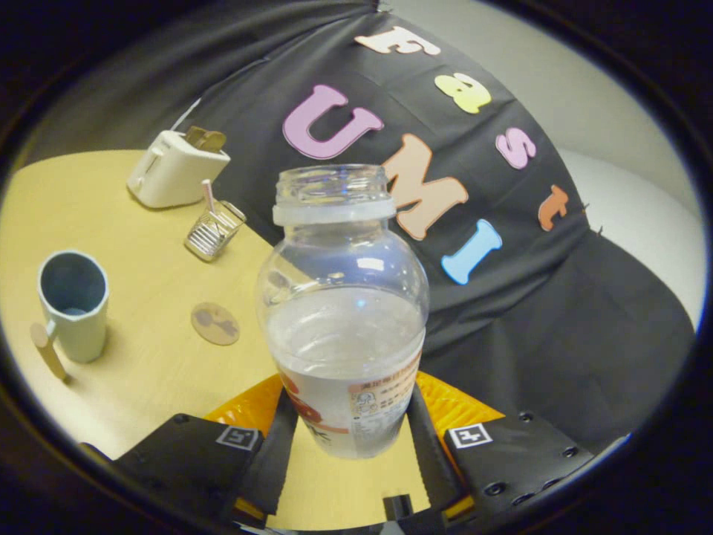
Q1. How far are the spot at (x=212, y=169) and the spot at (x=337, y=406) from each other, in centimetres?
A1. Approximately 59.4 cm.

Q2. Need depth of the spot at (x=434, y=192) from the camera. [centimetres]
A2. Approximately 79.8 cm.

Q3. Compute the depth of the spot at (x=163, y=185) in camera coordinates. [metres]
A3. Approximately 0.332 m.

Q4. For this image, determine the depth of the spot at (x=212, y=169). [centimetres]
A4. Approximately 45.1 cm.

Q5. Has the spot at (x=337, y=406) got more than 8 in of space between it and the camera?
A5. No.

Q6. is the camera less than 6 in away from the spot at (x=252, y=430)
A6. Yes.

